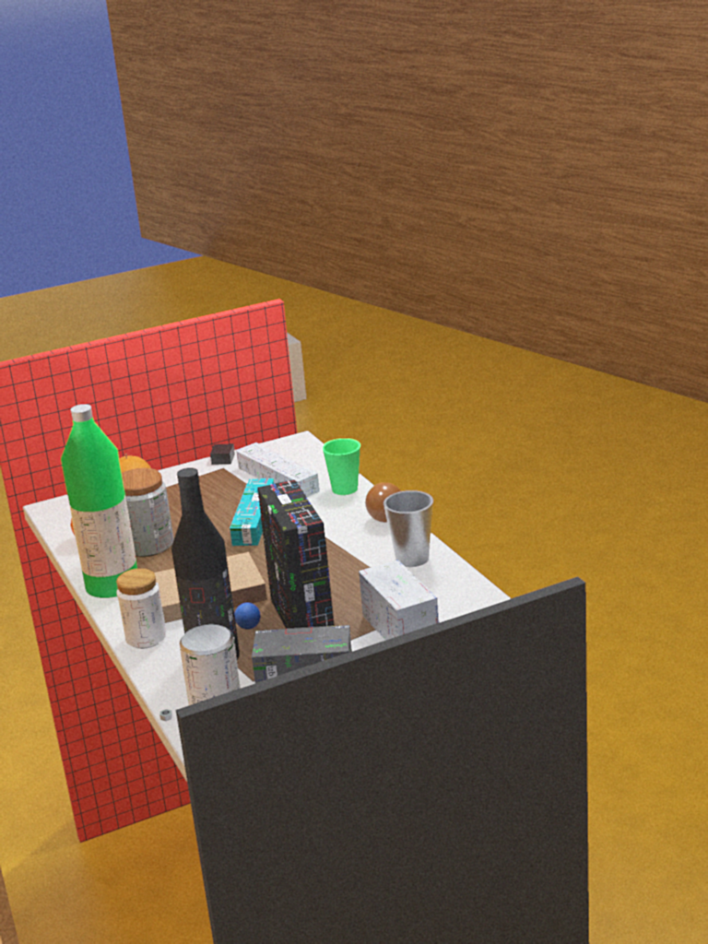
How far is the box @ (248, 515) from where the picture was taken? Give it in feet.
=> 7.8 ft
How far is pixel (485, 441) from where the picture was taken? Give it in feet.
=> 15.4 ft
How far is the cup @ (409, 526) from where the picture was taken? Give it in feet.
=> 7.2 ft
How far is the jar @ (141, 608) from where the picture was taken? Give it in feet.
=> 6.7 ft
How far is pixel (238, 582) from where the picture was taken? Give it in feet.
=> 7.2 ft
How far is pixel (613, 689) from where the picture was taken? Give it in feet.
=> 11.0 ft
